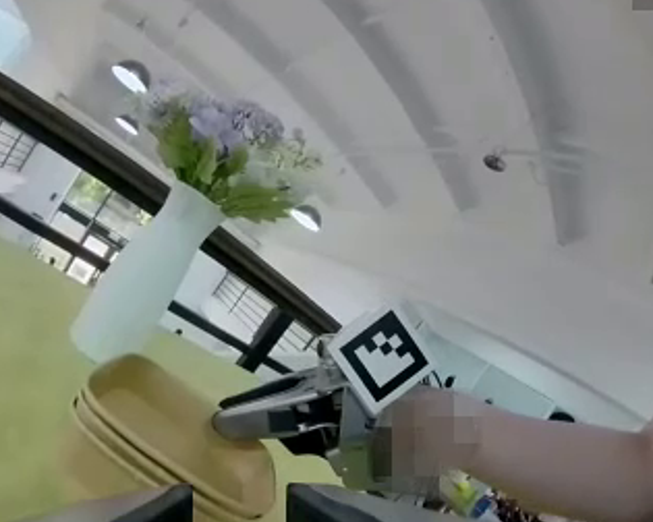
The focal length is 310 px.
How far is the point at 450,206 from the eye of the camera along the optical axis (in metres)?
4.589

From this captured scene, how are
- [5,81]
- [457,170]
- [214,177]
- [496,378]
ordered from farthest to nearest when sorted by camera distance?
1. [496,378]
2. [457,170]
3. [5,81]
4. [214,177]

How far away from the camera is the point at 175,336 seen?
0.586 meters

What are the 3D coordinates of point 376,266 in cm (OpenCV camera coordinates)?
(79.6, 7.4, 515.6)

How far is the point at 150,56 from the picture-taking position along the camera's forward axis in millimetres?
3800

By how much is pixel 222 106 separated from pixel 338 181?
5.194 metres

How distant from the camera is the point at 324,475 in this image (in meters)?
0.469

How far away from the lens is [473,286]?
428.1 cm

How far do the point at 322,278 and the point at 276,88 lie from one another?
10.132ft

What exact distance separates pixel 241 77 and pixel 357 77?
1691 mm

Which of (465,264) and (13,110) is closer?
(13,110)

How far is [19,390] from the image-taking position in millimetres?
157

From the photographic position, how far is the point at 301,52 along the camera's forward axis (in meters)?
3.546

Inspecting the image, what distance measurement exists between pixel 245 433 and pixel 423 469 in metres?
0.165

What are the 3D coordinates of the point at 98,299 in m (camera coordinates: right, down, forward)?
(-0.259, 0.035, 0.296)

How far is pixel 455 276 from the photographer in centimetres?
447.4

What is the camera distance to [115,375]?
21.0cm

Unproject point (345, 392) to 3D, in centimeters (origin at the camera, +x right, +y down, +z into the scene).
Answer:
(1.7, 9.9, 22.6)

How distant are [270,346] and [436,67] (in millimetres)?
3252

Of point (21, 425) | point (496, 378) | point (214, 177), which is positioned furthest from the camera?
point (496, 378)

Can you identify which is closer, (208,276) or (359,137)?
(359,137)

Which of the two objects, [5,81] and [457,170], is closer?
[5,81]

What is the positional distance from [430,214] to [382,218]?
30.74 inches
